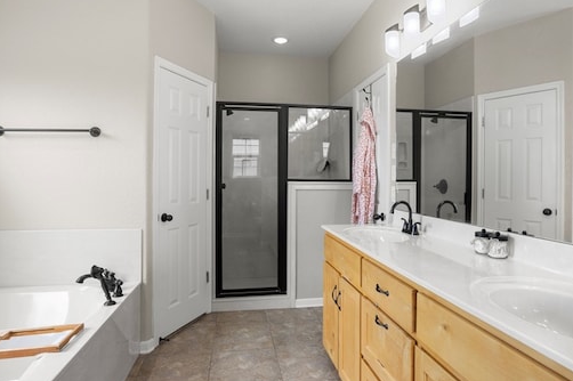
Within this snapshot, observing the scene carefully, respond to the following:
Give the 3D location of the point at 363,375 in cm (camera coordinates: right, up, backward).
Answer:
(36, -87, -154)

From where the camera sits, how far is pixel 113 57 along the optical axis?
226cm

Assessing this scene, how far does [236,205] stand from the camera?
318cm

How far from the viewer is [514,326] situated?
0.72m

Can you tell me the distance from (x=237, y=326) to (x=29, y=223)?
172 cm

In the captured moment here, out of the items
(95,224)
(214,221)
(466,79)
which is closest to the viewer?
(466,79)

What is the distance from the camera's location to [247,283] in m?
3.21

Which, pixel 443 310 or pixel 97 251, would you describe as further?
pixel 97 251

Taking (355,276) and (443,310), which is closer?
(443,310)

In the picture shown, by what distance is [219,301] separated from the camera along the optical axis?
3080 millimetres

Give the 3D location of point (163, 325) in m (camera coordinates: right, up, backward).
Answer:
(-0.93, -1.03, -2.50)

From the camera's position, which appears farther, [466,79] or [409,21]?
[409,21]

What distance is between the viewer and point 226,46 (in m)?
3.76

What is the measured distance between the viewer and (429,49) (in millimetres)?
1875

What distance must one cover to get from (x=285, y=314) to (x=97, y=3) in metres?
2.89

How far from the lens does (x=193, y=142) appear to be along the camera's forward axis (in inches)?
108

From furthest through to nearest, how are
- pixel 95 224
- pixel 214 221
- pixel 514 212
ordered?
pixel 214 221
pixel 95 224
pixel 514 212

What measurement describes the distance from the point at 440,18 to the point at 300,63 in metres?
2.51

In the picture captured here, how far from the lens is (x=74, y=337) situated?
155cm

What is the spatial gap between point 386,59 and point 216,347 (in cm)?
247

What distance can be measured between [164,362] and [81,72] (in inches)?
81.7

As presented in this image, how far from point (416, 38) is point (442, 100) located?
0.50 meters

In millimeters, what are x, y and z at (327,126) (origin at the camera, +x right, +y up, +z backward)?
(427, 679, -3359)
